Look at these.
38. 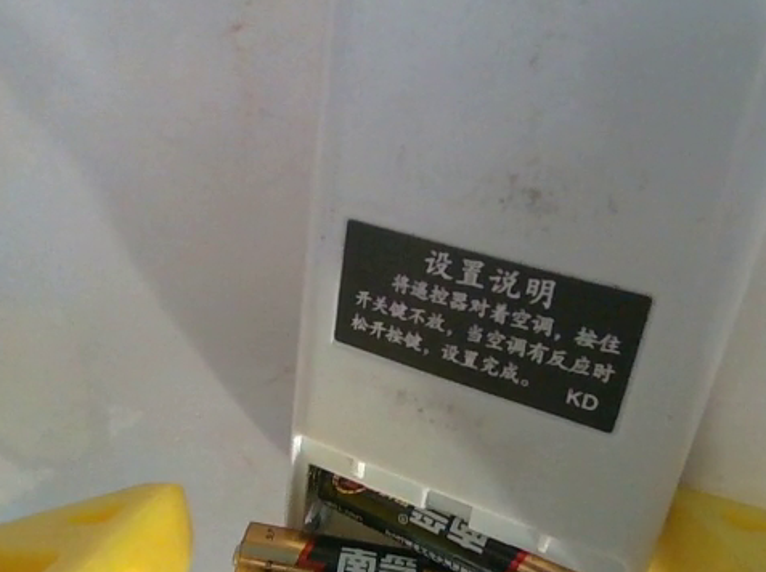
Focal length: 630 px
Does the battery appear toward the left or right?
Right
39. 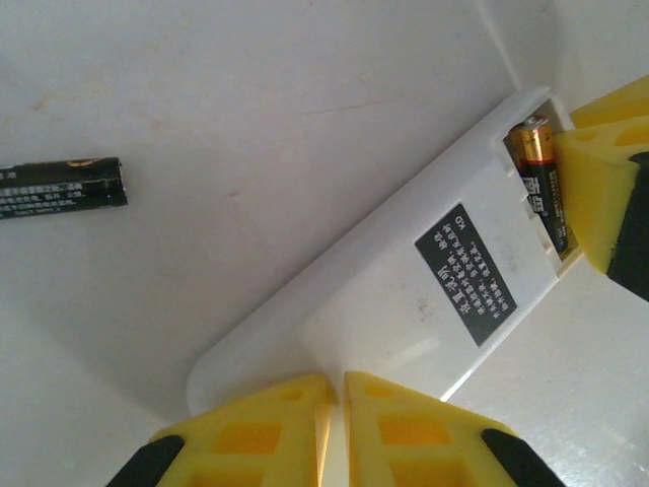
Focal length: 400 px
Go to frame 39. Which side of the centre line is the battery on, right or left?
Left
